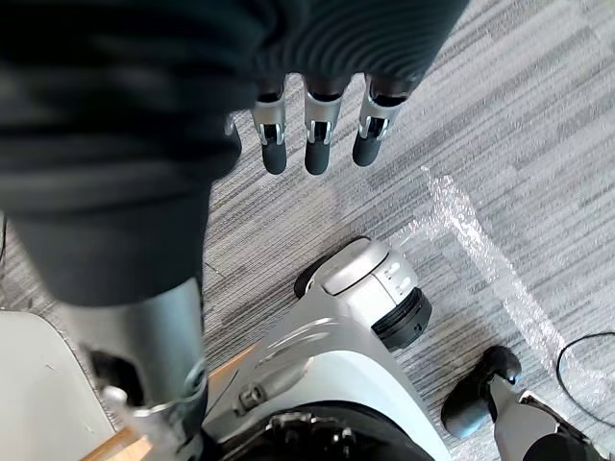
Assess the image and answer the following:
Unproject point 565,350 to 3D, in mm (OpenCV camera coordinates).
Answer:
(500, 205, 541)

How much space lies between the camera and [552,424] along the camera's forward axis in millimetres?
329

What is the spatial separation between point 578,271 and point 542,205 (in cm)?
14.0

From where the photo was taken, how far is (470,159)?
0.567 metres

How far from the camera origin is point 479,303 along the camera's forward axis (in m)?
0.561

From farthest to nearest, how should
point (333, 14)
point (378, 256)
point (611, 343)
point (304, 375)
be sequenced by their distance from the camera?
point (611, 343) → point (378, 256) → point (304, 375) → point (333, 14)

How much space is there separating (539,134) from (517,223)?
0.573 ft

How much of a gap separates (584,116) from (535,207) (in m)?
0.197

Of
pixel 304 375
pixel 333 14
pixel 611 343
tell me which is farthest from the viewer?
pixel 611 343

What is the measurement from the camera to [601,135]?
0.538 meters

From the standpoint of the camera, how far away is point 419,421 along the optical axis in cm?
14.6

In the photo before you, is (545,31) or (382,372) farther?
(545,31)

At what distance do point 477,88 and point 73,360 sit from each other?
1.032 m

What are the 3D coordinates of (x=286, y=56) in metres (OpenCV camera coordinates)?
(-0.003, -0.042, 0.065)

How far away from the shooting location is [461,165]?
569 mm

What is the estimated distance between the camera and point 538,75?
553mm

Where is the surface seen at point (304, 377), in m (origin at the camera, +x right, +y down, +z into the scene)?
(0.002, 0.062, 0.132)

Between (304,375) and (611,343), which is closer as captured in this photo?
(304,375)

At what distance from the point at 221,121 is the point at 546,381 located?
747mm

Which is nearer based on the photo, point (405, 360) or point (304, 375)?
point (304, 375)

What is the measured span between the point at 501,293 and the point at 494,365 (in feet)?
0.438

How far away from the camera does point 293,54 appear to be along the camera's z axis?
0.214 feet

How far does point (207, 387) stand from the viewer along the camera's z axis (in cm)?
8.3
